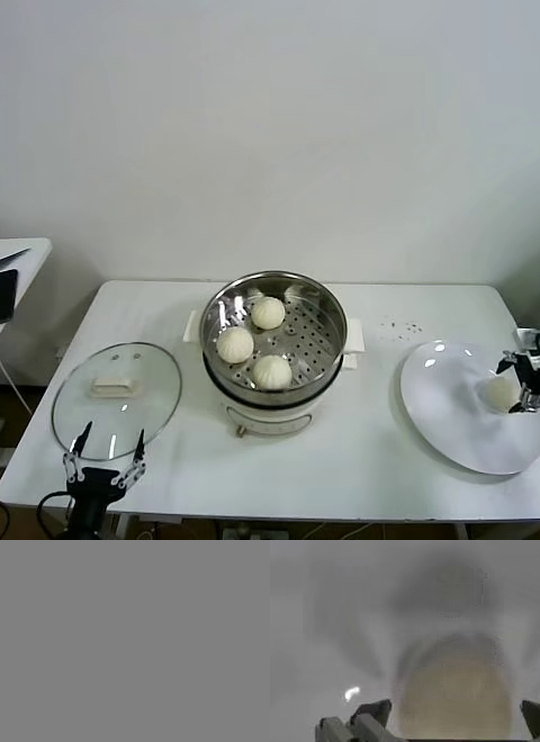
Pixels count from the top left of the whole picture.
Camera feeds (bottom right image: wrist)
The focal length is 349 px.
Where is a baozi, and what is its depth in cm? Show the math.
Pixel: (453, 689)
Endpoints: (402, 697), (508, 697)
Apparent size = 508 − 402 = 106 px
True size ≈ 8.1 cm
Distance = focal length × true size / apparent size = 349 × 8.1 / 106 = 26.7 cm
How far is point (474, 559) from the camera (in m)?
0.262
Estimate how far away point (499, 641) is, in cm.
26.6
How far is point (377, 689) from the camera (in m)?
0.258
